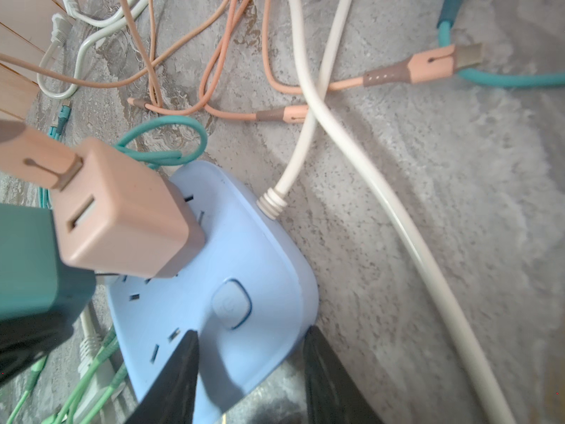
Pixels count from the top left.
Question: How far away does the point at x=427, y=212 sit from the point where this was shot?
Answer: 10.5 cm

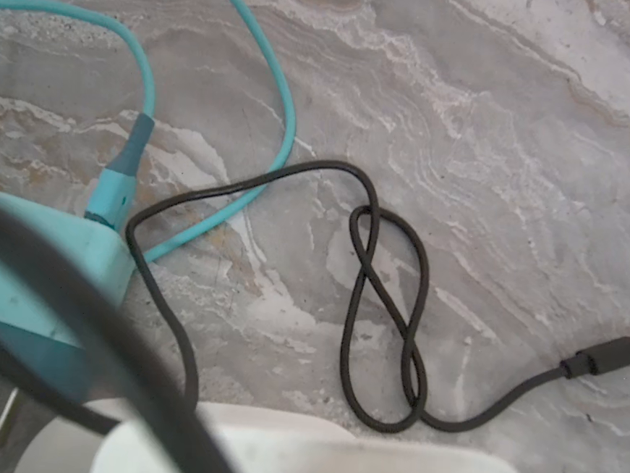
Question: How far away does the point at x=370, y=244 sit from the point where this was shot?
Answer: 16.4 cm

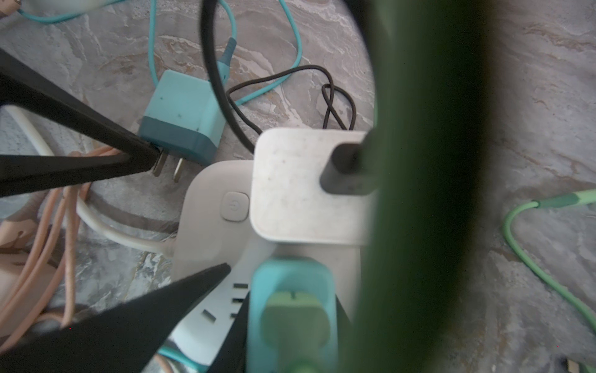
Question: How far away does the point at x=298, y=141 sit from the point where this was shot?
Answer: 6.3 cm

